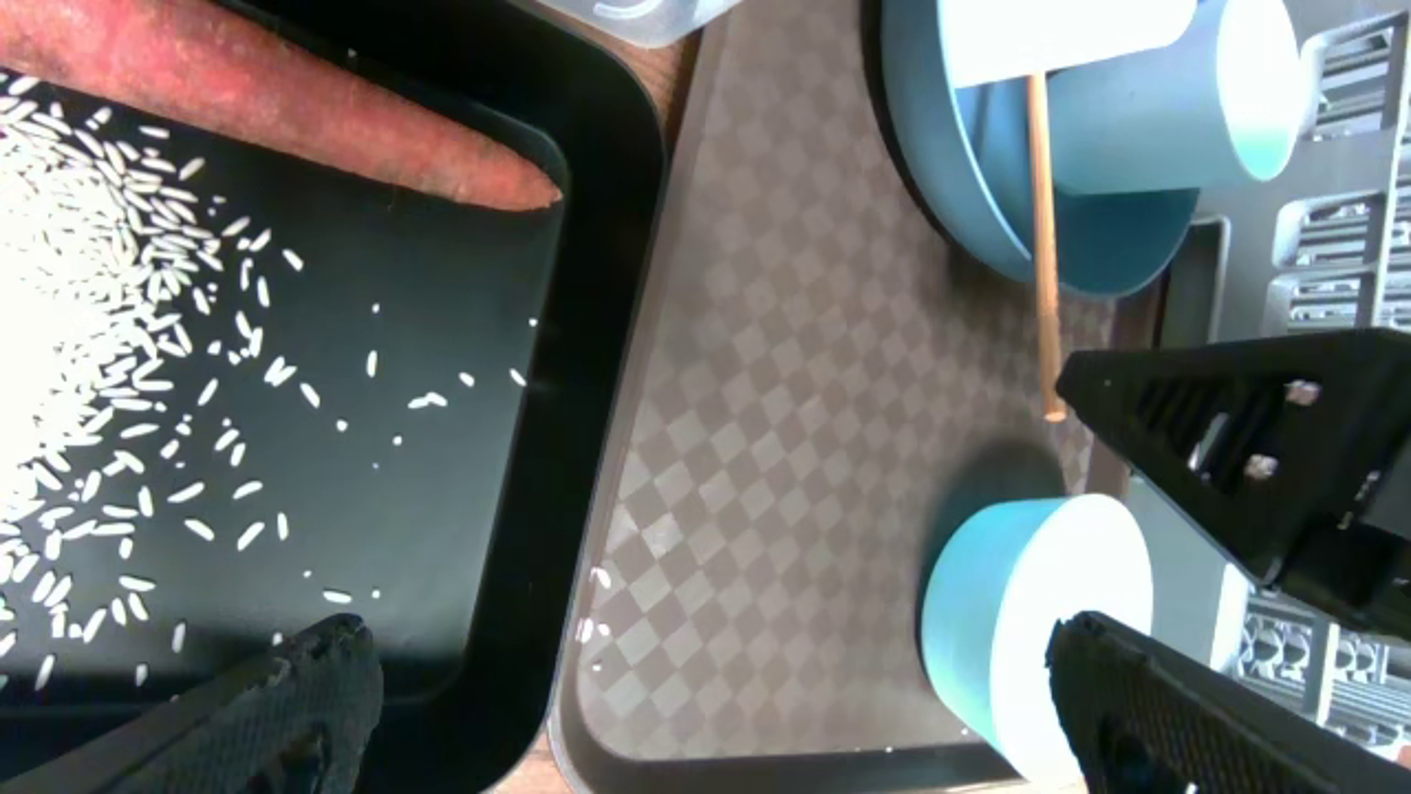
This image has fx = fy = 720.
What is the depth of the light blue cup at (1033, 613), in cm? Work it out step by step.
Actual size: about 10.4 cm
Edges: (978, 731), (1091, 494)
Size in pixels = sqrt((1091 - 978)^2 + (731 - 494)^2) = 263 px
Depth = focal length * actual size / size in pixels = 720 * 10.4 / 263 = 28.5 cm
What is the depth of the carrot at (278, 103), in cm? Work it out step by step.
Actual size: about 2.2 cm
Edges: (265, 146), (296, 47)
Size in pixels = sqrt((296 - 265)^2 + (146 - 47)^2) = 104 px
Depth = focal length * actual size / size in pixels = 720 * 2.2 / 104 = 15.2 cm
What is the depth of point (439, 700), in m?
0.191
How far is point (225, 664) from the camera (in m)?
0.168
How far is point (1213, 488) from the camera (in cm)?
18.4
